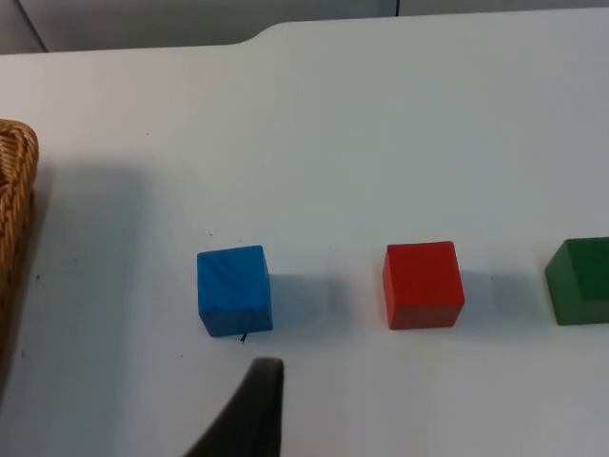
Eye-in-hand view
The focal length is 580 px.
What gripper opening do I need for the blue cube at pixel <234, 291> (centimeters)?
4.9 cm
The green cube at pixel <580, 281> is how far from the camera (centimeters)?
39.4 cm
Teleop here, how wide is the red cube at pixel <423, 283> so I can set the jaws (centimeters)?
5.5 cm
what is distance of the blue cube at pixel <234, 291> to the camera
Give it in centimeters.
40.1 cm
